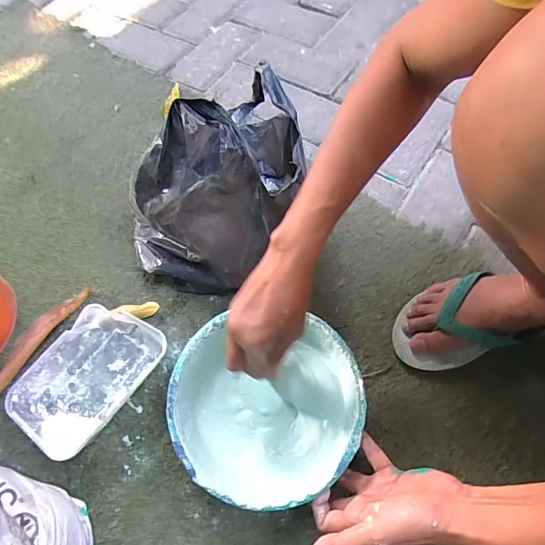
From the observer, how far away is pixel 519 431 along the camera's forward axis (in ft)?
1.488

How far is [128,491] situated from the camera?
436 millimetres

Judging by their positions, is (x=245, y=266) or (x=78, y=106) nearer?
(x=245, y=266)

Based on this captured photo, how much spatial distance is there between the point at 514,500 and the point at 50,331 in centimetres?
52.3

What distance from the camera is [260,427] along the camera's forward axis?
1.449 feet

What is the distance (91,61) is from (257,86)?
0.454 meters

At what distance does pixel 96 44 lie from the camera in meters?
0.844

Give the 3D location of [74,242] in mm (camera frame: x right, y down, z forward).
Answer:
(-296, -45, 597)

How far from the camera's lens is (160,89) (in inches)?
29.59

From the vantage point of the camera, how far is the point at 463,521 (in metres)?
0.301

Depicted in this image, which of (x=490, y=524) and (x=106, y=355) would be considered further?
(x=106, y=355)

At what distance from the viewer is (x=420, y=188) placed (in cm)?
62.1

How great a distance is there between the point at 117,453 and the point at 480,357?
17.39 inches

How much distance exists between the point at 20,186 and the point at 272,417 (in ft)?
1.789

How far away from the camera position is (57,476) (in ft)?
1.450

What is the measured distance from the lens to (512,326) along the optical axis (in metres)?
0.470

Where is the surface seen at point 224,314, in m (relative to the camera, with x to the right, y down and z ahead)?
(-0.055, 0.048, 0.457)

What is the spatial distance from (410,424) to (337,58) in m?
0.668

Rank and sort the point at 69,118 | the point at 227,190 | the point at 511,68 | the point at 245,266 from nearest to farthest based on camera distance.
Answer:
the point at 511,68 < the point at 227,190 < the point at 245,266 < the point at 69,118

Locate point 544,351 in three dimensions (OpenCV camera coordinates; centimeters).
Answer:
(33.5, 9.8, 49.3)

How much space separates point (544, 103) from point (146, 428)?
47.1 cm

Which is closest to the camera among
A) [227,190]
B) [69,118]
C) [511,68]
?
[511,68]

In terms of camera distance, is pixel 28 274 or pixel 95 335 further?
pixel 28 274
